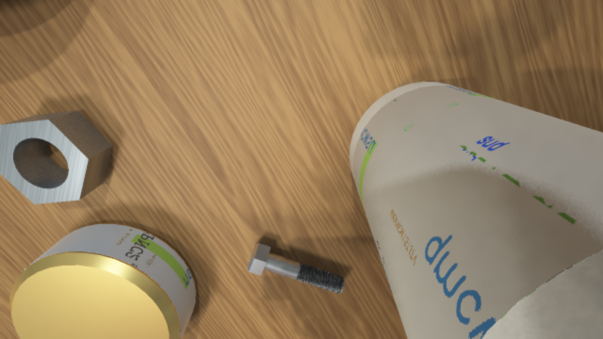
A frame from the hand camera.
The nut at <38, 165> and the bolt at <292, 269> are 13.7 cm apart.
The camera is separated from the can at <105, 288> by 15.8 cm.
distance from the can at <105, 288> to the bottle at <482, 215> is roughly 16.6 cm
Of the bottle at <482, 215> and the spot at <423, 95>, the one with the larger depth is the spot at <423, 95>.
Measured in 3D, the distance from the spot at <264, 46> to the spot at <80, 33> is 8.2 cm.
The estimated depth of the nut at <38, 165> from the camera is 16.5 cm.
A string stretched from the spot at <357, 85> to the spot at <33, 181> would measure 15.8 cm.
